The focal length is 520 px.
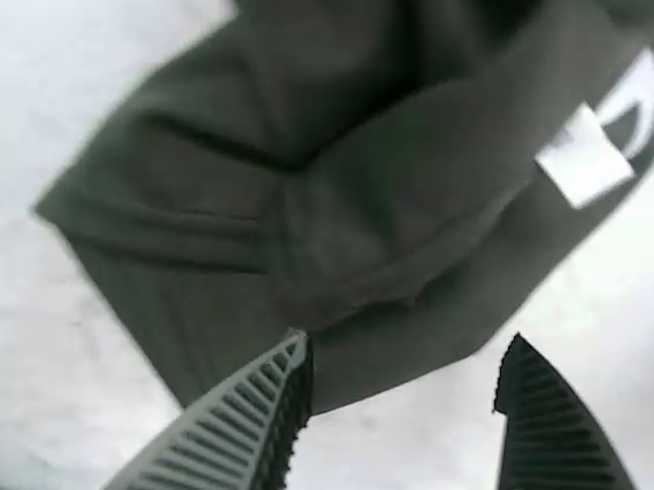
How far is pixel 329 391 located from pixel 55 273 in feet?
0.345

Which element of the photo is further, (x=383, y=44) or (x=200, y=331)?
(x=200, y=331)

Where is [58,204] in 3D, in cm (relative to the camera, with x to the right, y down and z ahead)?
(-8.4, -1.3, 16.7)

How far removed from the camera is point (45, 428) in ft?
0.696

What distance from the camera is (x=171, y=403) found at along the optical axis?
0.669 ft

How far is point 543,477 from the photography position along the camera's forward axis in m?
0.082

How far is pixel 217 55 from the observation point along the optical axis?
0.148 metres

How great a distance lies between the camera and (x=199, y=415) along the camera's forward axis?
0.096 m

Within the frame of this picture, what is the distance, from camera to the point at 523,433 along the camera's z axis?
0.093m

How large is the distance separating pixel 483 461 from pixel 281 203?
5.38 inches

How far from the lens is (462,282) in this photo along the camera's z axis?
0.171 metres

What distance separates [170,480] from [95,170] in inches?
4.24

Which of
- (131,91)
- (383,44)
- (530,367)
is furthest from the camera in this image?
(131,91)

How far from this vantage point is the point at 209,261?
0.568ft

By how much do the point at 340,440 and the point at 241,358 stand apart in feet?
0.180

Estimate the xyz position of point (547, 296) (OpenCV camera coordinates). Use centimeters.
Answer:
(7.7, 1.8, 17.8)

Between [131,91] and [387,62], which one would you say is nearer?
[387,62]

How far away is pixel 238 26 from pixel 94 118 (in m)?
0.054

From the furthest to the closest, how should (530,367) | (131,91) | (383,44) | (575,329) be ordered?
(575,329) > (131,91) > (383,44) > (530,367)

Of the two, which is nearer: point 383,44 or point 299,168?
point 383,44

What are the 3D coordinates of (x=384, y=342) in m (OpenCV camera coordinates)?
(0.020, 0.034, 0.182)

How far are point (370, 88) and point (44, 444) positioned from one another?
19.3 centimetres

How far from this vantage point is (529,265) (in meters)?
0.169
